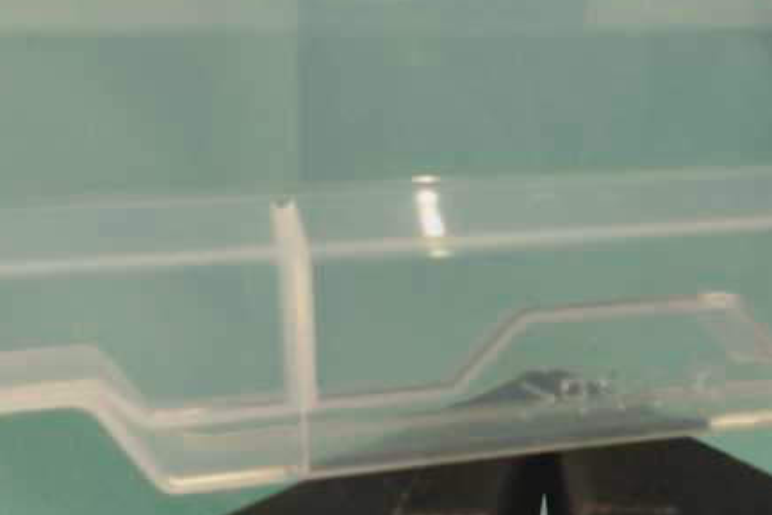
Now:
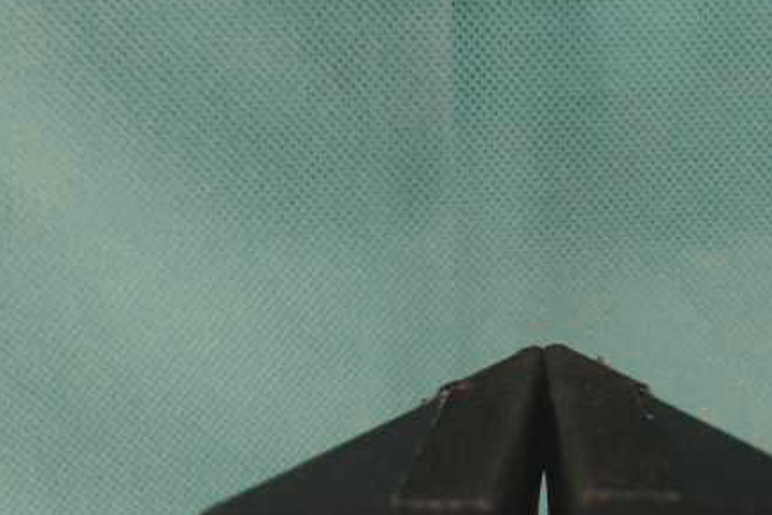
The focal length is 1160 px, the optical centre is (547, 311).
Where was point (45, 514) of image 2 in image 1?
[56, 506]
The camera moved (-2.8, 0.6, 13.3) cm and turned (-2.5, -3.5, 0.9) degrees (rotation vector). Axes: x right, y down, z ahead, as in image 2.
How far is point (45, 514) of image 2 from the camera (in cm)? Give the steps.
Match in image 1: (56, 506)
Lens distortion: small
Without the rotation = (56, 506) rotated by (2.5, 3.5, -0.9) degrees = (143, 457)
Disparity in x = 143 − 45 = 98 px
Pixels from centre = 143 − 547 = -404 px
Depth = (focal length × move right − pixels from centre × move ahead) / disparity = (1160 × (-2.8) − (-404) × 13.3) / 98 = (-3248 − (-5373.2)) / 98 = 2125.2 / 98 = 21.7 cm
